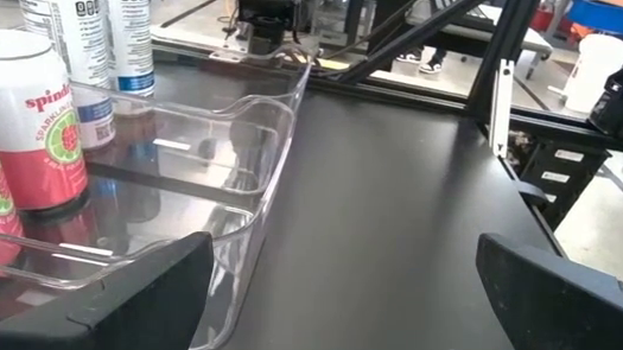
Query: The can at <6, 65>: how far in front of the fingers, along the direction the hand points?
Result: Close to 159mm.
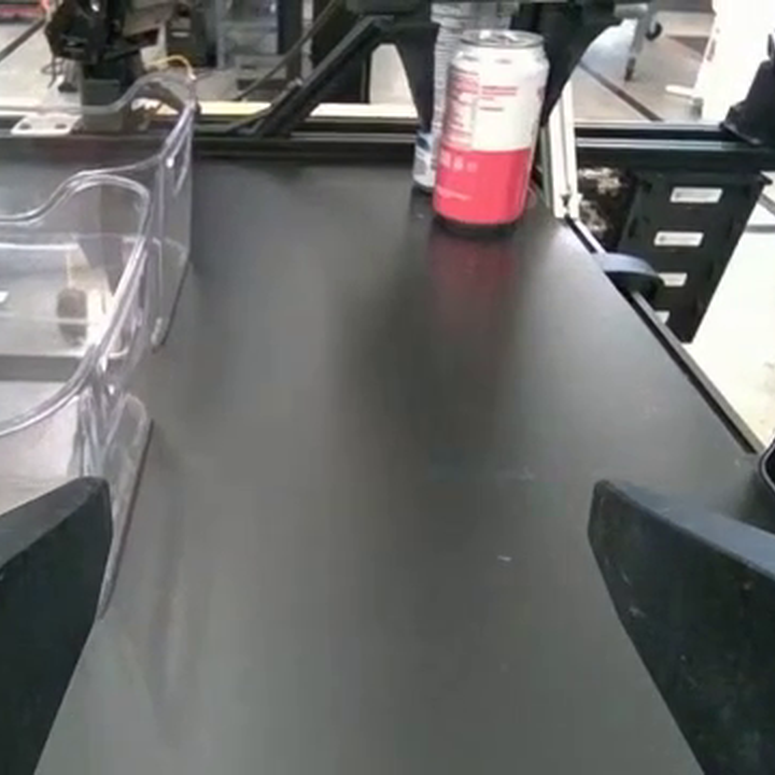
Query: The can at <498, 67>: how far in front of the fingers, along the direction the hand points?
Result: Close to 393mm.
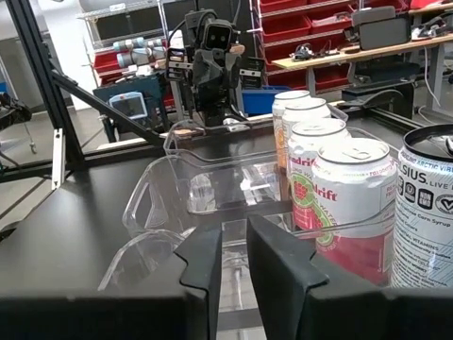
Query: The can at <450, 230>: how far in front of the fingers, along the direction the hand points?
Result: Close to 37mm.
